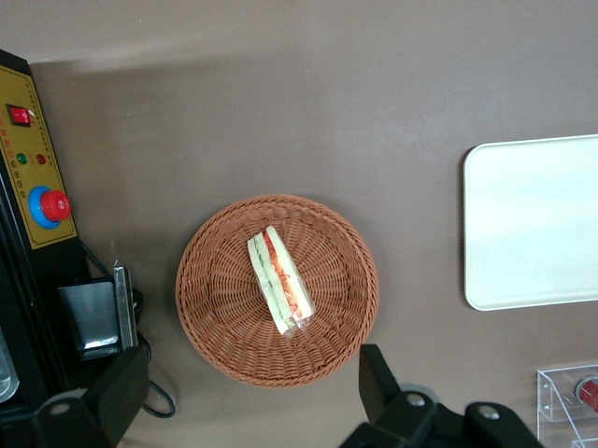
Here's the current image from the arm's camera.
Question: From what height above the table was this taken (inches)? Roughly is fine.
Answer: 22 inches

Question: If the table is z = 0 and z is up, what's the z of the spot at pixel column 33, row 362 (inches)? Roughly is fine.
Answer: 6 inches

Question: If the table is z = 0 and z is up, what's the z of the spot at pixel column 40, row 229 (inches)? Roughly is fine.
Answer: 4 inches

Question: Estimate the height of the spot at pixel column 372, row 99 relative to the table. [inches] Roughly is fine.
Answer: 0 inches

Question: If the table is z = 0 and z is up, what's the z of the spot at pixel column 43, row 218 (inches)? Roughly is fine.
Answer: 3 inches

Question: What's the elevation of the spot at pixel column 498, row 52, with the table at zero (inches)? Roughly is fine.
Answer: 0 inches

